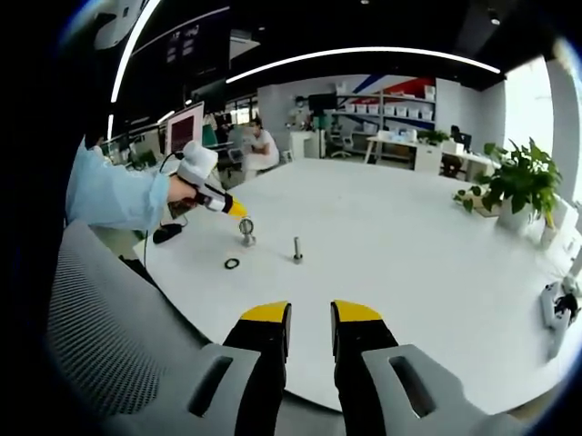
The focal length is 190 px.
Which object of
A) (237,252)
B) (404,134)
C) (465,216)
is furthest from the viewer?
(404,134)

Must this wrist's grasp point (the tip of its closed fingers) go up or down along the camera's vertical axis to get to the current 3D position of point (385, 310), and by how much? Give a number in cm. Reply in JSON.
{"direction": "down", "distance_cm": 10.0}

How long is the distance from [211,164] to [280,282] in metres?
0.262

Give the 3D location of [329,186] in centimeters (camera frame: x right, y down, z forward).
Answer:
(10.8, -12.6, 79.3)

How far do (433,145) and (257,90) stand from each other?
575.5 centimetres

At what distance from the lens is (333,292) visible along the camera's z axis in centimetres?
31.7

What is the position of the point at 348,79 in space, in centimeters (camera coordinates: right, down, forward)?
(132.2, -404.6, 448.6)

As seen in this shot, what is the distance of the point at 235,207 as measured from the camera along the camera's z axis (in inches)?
15.69

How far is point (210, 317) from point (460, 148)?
10.849 ft

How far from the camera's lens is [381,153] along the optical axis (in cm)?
447.2

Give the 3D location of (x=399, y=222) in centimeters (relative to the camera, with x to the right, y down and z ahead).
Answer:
(27.9, 1.6, 51.1)

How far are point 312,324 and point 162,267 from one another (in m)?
0.388

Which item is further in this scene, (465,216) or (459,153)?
(459,153)

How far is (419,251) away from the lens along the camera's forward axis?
0.390 meters

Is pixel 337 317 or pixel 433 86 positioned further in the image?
pixel 433 86

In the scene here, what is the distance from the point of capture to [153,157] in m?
2.244

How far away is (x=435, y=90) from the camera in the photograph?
3.257 meters

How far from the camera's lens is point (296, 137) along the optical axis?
3504 millimetres

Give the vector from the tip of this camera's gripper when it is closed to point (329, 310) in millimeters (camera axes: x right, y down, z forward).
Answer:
(31, 98, 158)

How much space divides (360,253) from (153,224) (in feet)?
1.437

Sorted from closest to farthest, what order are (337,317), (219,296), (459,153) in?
(337,317), (219,296), (459,153)

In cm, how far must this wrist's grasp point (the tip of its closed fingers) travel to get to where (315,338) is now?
16.7

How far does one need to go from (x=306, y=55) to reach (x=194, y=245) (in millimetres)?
4984

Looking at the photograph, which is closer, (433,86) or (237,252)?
(237,252)

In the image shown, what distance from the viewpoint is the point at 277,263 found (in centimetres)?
39.3

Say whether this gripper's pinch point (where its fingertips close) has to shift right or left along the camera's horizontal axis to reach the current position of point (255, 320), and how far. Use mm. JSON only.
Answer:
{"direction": "left", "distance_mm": 35}

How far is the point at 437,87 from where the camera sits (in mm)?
3181
